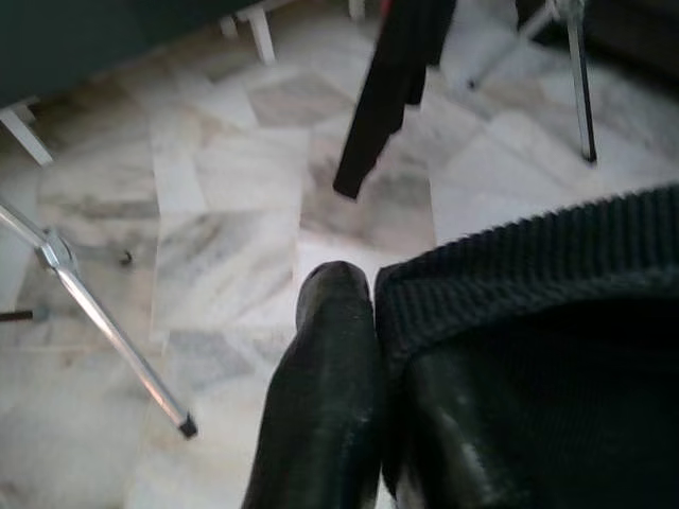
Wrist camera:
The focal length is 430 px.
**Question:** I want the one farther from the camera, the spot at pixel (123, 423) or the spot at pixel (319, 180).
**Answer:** The spot at pixel (319, 180) is more distant.

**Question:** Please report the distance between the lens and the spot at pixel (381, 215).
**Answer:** 966 mm.

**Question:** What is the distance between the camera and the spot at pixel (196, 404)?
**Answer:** Somewhere near 763 mm.

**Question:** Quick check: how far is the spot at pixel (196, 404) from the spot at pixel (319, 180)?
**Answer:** roughly 568 mm

